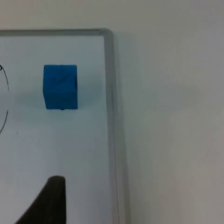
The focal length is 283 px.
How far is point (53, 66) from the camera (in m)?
0.41
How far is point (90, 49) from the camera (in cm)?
49.5
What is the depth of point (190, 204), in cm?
37.0
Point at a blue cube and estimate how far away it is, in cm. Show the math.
Location: (61, 87)
Opposite edges: (60, 65), (60, 109)
Size in the image = 109 - 65 = 44 px
Physical size: about 6.8 cm
Distance from the camera = focal length * physical size / size in the image = 283 * 6.8 / 44 = 43.7 cm
